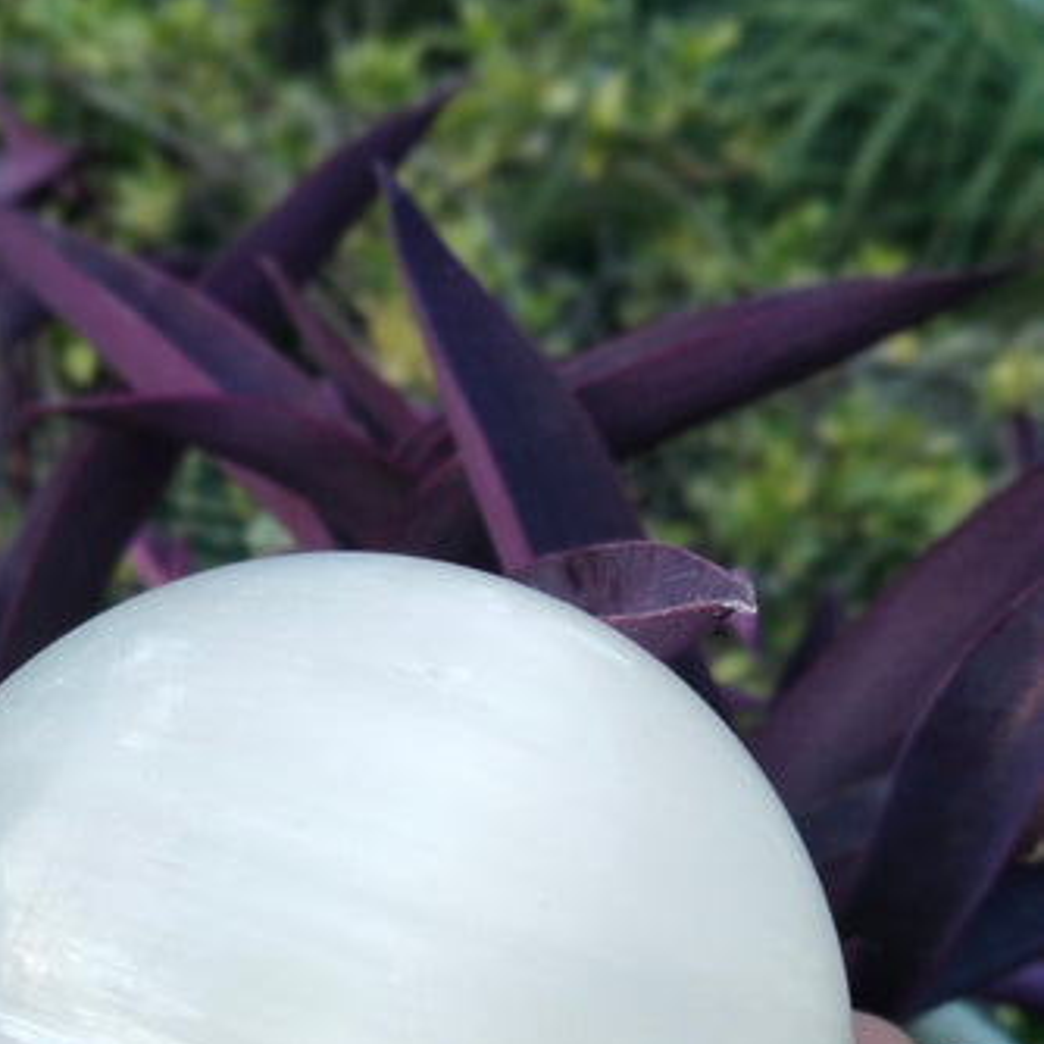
(1) For this image, determine the depth of the purple plant leaf at x=223, y=361. (in centimetres) Tell me briefly.
Solution: It's 29.5 centimeters away.
(2) How much extra depth does the pointed leaf at x=748, y=351 have over point x=76, y=1017 (centimetres)? Tell me briefly.
Solution: 7.7 centimeters behind.
(3) depth from camera for point x=286, y=1039
(in centimetres) Tell me briefly.
Solution: Around 19.5 centimeters.
(4) Depth reading at point x=783, y=992 (centimetres)? Tell me briefly.
Solution: 20.5 centimeters or so.
(5) Would you say point x=101, y=914 sits under 30 centimeters away from the camera? (yes/no)
Solution: Yes
(6) what's the real distance the purple plant leaf at x=223, y=361 to the pointed leaf at x=748, y=351
(in centimetres) Tell me briefly.
Solution: It comes to 6.1 centimeters.
